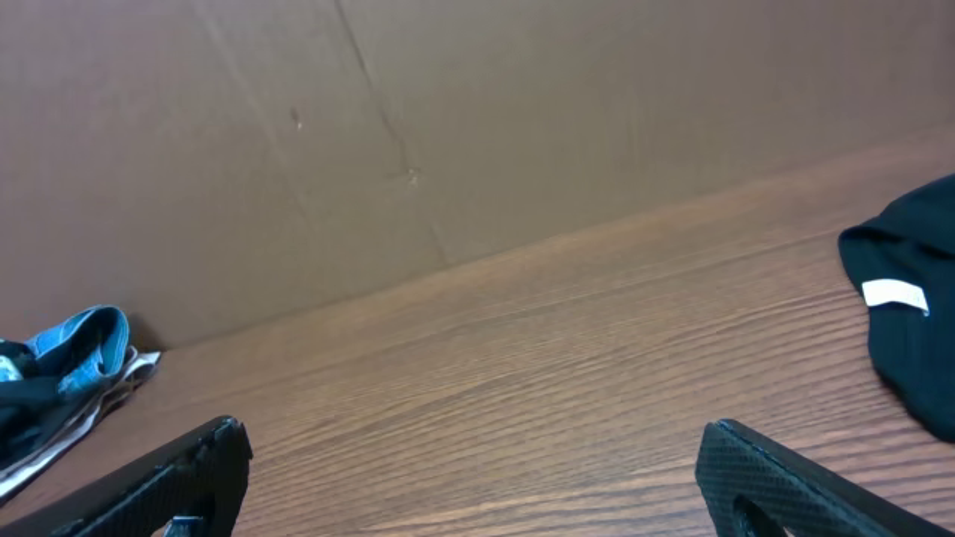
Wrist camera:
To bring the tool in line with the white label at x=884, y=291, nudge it right.
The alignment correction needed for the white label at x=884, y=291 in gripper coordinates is 28.5 cm right and 8.4 cm down.
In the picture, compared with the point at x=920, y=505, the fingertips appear higher.
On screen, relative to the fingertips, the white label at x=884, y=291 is higher.
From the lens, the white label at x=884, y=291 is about 33.4 cm away.
